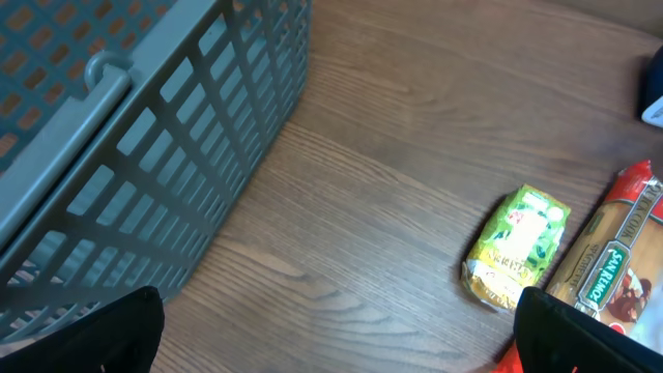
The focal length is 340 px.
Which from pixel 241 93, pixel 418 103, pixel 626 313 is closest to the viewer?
pixel 241 93

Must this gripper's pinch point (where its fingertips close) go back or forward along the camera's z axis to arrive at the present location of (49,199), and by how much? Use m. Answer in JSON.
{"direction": "forward", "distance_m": 0.035}

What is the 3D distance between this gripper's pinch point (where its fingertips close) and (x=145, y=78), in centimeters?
13.0

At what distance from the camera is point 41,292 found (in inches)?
6.62

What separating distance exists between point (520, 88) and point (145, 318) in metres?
0.52

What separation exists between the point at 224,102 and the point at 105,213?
0.358 ft

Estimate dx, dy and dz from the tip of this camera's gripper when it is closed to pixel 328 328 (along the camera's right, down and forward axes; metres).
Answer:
(-0.003, 0.117, 0.262)

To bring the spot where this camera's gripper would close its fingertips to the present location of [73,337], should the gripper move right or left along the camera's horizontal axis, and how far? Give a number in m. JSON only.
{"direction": "left", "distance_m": 0.051}

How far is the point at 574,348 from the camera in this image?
0.07 m

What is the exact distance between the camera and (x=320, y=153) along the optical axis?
42.9cm

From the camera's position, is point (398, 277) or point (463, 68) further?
point (463, 68)

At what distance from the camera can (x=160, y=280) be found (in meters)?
0.30

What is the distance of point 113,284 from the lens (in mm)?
230

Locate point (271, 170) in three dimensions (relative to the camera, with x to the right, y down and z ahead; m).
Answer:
(-0.076, -0.021, 0.421)

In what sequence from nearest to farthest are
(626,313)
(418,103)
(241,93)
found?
(241,93) → (626,313) → (418,103)

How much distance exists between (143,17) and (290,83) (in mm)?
237

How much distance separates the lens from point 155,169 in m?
0.21

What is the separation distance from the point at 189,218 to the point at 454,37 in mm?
444

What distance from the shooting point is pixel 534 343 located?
7.9cm

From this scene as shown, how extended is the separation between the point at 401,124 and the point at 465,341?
0.27 meters

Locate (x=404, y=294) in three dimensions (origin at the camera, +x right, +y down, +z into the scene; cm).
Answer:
(7.9, 11.8, 36.9)

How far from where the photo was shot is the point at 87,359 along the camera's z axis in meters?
0.07

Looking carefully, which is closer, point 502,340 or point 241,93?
point 241,93

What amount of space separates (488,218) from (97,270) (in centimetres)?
38.4

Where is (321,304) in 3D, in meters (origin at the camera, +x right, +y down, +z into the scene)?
(-0.012, 0.127, 0.366)

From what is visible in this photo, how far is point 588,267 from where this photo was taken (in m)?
0.34
